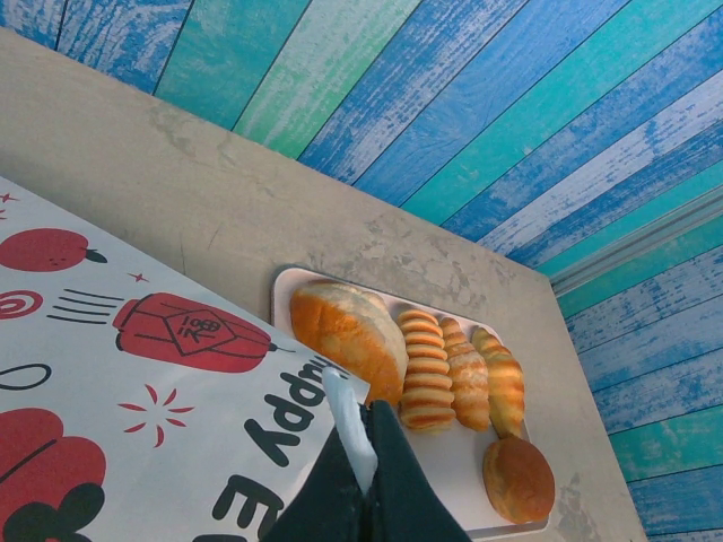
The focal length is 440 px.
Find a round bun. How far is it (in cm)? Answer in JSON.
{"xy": [515, 469], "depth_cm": 49.3}
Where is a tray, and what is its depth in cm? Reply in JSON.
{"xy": [447, 456], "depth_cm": 49.1}
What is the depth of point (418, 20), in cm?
47.2
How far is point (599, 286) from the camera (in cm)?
90.2
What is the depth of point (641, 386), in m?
0.788
